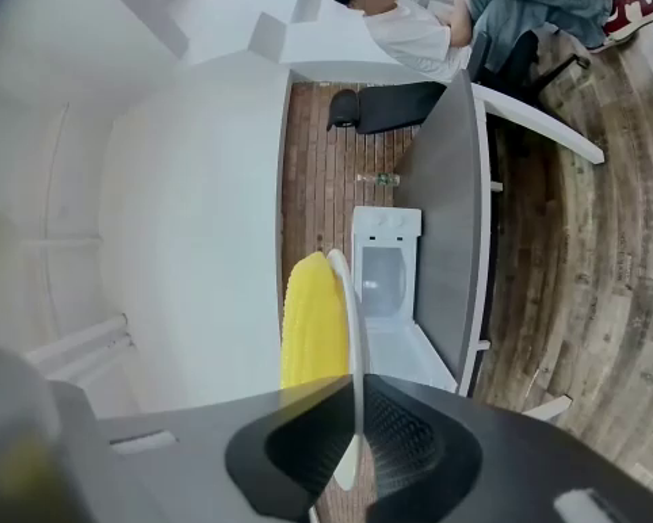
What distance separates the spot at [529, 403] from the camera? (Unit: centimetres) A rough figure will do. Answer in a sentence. Seen from the camera, the spot at [529, 403] lies at a depth of 63 centimetres.
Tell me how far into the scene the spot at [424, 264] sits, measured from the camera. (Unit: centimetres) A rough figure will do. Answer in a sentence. The spot at [424, 264] has a depth from the camera of 66 centimetres.
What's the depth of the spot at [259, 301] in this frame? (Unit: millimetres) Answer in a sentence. Measured from the camera, the spot at [259, 301] is 1154 millimetres away.
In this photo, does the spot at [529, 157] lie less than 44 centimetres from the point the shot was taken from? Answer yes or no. No.
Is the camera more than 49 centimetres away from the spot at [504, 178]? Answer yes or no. Yes.
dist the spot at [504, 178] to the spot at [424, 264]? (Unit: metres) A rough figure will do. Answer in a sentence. Measured in 3D, the distance from the spot at [504, 178] to the spot at [424, 264] is 1.01 metres.
